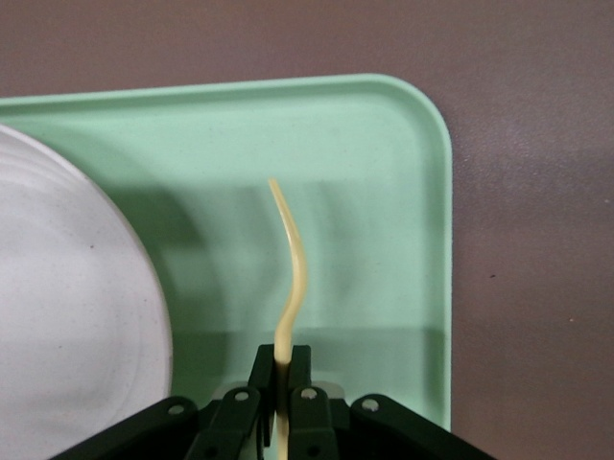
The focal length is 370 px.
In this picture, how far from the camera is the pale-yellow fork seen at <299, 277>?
15.6 cm
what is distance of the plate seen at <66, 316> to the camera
17.6 cm
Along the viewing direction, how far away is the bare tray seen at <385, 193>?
16.2 cm
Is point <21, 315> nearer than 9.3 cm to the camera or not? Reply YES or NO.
NO
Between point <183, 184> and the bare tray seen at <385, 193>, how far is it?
9.0 cm
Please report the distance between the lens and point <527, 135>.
15.9 cm
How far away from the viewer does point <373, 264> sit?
16.6 cm
